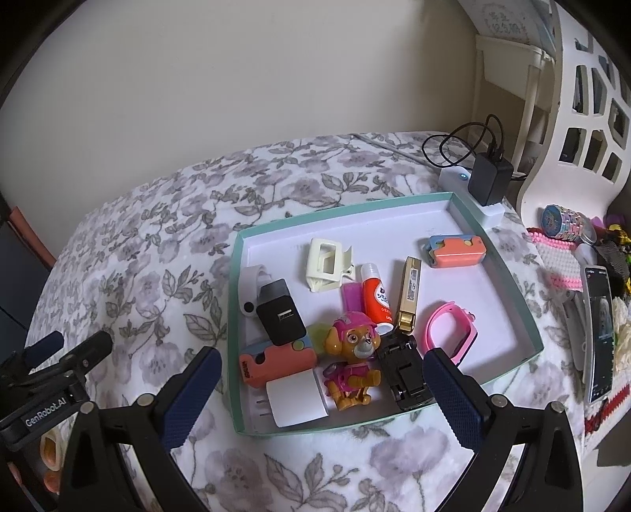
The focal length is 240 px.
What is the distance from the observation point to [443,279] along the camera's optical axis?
243 mm

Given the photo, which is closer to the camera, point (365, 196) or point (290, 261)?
point (290, 261)

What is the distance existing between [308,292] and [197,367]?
181 mm

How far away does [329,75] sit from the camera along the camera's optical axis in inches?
15.27

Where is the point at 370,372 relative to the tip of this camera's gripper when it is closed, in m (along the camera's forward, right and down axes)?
(0.039, 0.036, 0.034)

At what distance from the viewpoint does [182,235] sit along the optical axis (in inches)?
14.10

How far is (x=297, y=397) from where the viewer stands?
0.175m

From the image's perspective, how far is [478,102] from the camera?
37.6 cm

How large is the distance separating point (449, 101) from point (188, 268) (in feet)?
2.155

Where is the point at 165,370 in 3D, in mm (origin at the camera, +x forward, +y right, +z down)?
(231, -183, 109)

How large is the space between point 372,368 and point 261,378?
0.096 meters

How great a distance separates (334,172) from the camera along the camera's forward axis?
1.264 ft

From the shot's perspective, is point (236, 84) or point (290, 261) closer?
point (290, 261)

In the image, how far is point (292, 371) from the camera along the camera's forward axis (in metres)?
0.197

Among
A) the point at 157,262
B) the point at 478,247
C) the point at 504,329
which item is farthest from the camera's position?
the point at 157,262

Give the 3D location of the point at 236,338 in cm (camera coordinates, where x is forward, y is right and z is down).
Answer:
(22.6, -8.3, 6.0)

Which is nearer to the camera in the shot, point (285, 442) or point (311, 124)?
point (285, 442)

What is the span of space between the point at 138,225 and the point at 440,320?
580mm

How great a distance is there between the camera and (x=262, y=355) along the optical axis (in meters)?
0.208

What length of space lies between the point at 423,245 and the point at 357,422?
0.687ft

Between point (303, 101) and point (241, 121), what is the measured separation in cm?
15.4

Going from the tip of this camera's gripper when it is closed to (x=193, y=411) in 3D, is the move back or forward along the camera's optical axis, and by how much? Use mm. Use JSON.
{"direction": "back", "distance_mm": 54}

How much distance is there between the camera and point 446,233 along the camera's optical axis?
27.9 cm

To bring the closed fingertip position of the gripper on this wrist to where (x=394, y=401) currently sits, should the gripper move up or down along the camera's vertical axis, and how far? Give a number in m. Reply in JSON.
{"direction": "down", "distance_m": 0.071}

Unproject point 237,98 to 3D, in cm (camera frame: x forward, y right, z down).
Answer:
(41.8, -18.9, -41.0)

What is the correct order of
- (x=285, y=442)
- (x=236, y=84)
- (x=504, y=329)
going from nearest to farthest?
(x=285, y=442) < (x=504, y=329) < (x=236, y=84)

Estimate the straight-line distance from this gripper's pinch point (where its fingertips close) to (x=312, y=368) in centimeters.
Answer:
7.4
